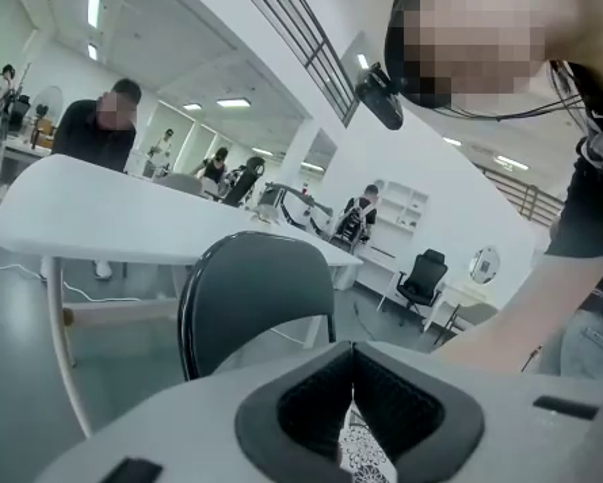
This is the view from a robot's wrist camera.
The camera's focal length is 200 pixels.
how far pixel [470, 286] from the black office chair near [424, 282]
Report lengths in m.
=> 0.63
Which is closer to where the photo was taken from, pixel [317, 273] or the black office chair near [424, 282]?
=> pixel [317, 273]
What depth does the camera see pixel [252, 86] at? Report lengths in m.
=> 2.27
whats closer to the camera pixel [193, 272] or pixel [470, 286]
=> pixel [193, 272]
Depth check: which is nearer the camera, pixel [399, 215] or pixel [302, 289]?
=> pixel [302, 289]
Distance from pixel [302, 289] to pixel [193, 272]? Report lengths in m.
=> 0.20
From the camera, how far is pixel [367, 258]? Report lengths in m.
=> 2.52
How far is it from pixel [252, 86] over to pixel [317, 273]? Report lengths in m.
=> 2.82
